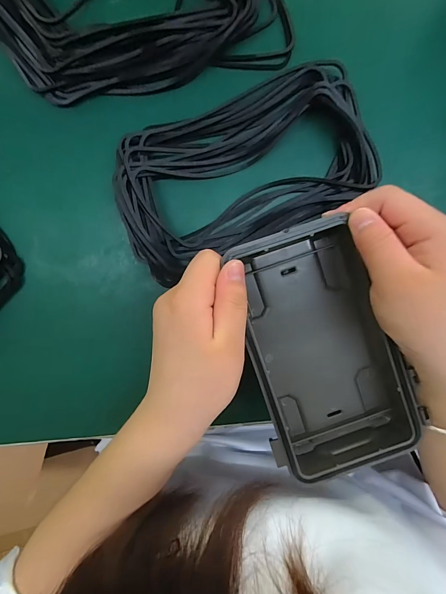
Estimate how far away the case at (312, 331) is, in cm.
22.1
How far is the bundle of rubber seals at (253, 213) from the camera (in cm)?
23.0
